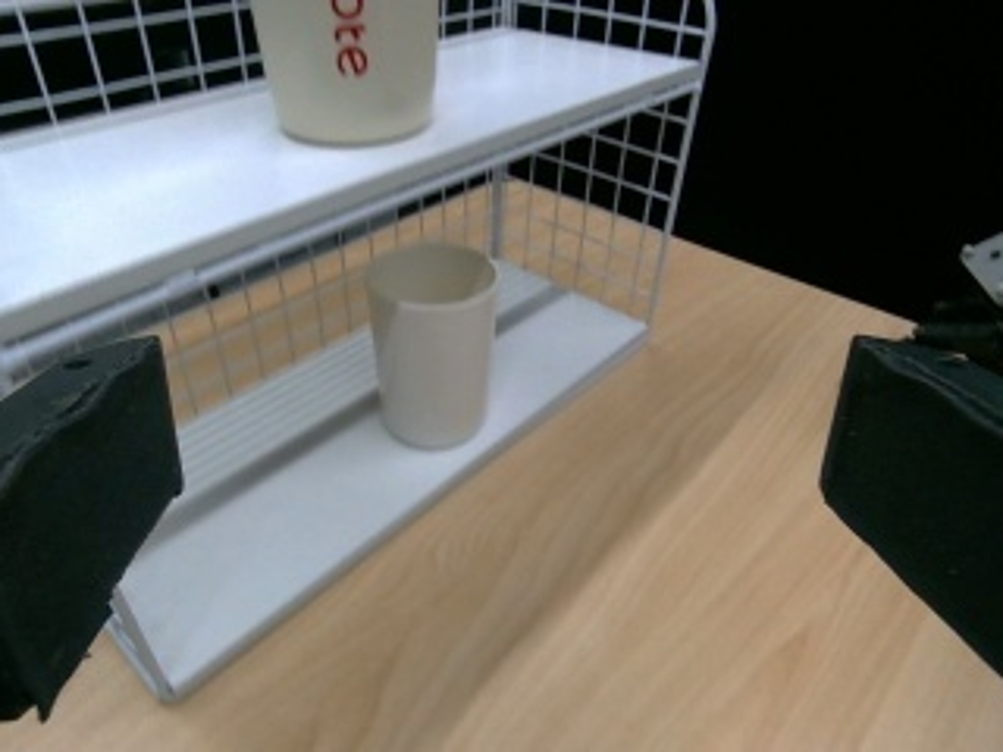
Prompt: Quick check: width of the beige cup at (430, 280)? In centimetres, please. Tell me briefly.
Response: About 6.2cm.

Prompt: please estimate depth for the beige cup at (430, 280)
In centimetres, please. Answer in a sentence.
Response: I'd say 39.9cm.

Prompt: Need the beige cup at (430, 280)'s length. In centimetres, please. Answer in a sentence.
Response: It measures roughly 11.6cm.

Prompt: How far are the rack at (92, 205) and the beige cup at (430, 280) from each other? In centimetres, please. Tell me briefly.
Response: Looks like 19.7cm.

